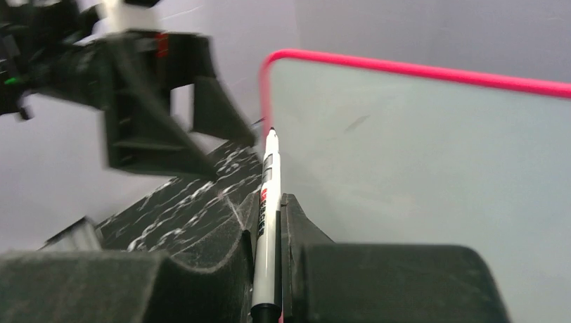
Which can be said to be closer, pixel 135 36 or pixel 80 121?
pixel 135 36

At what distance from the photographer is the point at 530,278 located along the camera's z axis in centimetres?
19.4

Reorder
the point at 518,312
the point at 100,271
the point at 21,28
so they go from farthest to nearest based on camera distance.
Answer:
the point at 21,28, the point at 518,312, the point at 100,271

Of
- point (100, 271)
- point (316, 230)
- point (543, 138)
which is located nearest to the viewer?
point (100, 271)

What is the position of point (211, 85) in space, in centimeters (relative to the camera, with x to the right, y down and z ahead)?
(-7.3, -7.5, 30.1)

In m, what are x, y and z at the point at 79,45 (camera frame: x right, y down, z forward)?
(-0.173, -0.097, 0.255)

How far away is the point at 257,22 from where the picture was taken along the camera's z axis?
2.569ft

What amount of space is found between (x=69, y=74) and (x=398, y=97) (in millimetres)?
262

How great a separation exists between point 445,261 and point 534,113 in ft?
0.568

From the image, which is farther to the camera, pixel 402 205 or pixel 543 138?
pixel 402 205

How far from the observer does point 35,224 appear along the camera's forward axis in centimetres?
66.7

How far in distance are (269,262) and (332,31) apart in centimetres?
80.4

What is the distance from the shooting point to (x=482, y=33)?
0.528 meters

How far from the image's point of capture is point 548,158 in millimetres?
162

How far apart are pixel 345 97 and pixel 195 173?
5.06 inches

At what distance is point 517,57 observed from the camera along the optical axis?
50.5cm

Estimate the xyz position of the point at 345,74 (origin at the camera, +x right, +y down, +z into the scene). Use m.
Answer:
(0.042, -0.061, 0.213)

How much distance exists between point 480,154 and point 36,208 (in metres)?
0.815

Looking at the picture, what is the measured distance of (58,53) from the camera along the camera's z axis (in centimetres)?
25.2

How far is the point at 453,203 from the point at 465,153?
0.122 ft

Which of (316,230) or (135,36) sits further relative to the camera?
(135,36)

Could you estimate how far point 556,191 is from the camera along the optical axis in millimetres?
166

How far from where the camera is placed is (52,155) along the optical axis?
62.4 cm
